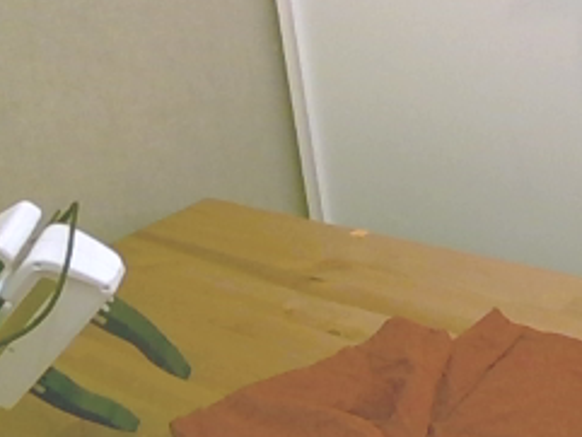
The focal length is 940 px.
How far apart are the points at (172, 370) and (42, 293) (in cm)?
12.8
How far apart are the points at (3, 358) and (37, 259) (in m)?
0.128
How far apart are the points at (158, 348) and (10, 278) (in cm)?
13.8
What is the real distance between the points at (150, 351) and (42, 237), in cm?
13.4
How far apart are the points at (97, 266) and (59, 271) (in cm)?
3.0
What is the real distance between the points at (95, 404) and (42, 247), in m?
0.180
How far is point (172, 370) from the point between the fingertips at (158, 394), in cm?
4.9
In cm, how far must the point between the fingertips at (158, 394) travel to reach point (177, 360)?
4.9
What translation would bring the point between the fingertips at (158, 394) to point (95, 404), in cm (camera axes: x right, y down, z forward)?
-5.6, 0.9, 0.2
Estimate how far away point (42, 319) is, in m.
0.781
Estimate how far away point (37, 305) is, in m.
0.774
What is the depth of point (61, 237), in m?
0.761
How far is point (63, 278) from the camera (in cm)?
75.7
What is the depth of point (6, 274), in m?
0.754
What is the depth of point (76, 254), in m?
0.755
